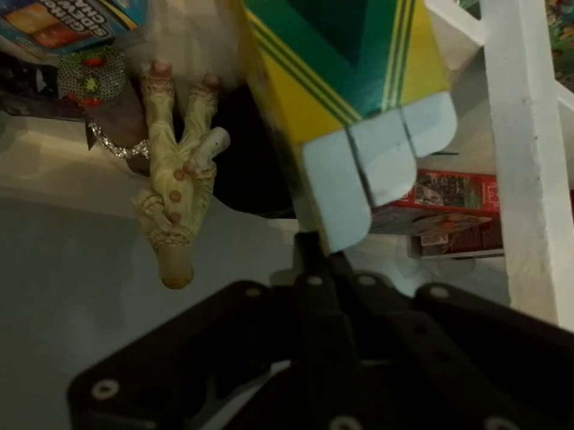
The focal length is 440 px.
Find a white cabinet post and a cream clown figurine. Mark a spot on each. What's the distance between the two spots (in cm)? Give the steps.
White cabinet post: at (530, 149), depth ≈ 28.9 cm
Cream clown figurine: at (179, 172), depth ≈ 37.0 cm
Difference in the image plane ≈ 24.1 cm
Depth difference = 37.0 − 28.9 = 8.1 cm
Straight-line distance = √(difference in the image plane² + depth difference²) = √(24.1² + 8.1²) = 25.4 cm
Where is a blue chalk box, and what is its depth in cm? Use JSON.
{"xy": [57, 24], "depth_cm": 27.4}
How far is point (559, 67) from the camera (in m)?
0.62
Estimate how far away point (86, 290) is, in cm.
52.2
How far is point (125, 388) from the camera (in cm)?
8.5
